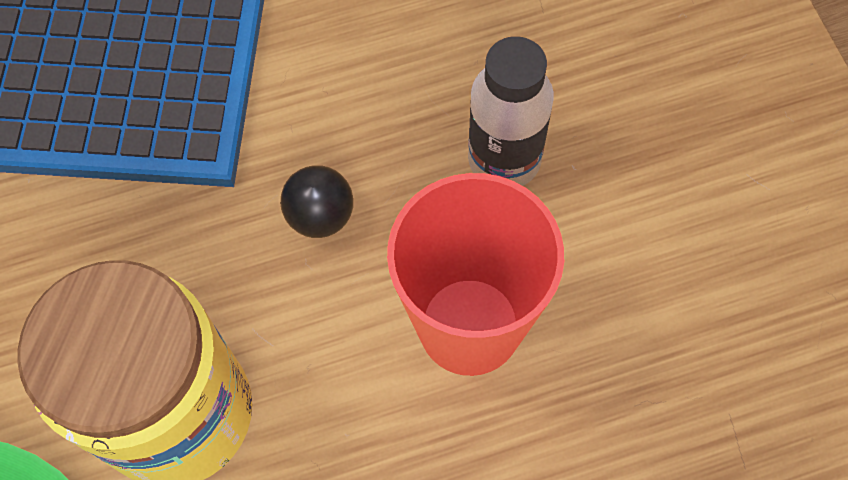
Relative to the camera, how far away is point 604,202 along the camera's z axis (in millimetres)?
591

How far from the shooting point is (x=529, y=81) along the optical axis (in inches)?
19.93

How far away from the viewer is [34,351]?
1.416 feet

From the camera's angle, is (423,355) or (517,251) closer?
(517,251)

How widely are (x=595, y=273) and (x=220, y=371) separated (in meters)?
0.218

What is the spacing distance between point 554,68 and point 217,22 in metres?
0.202

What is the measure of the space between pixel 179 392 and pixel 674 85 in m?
0.348

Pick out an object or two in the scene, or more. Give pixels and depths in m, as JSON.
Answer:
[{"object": "ball", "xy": [316, 201], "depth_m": 0.552}, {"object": "jar", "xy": [135, 373], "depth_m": 0.427}]

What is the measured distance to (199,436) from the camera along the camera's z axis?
473 millimetres

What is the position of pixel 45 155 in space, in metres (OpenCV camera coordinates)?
(-0.214, -0.048, 0.593)

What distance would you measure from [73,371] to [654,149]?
1.127 feet

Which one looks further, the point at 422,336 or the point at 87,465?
the point at 87,465

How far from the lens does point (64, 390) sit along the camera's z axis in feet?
1.395

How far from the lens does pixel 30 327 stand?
17.15 inches

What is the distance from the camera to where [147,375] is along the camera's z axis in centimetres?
42.7

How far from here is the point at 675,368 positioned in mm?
554

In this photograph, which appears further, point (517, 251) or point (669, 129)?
point (669, 129)

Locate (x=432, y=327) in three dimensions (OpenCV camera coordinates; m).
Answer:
(0.004, 0.038, 0.455)
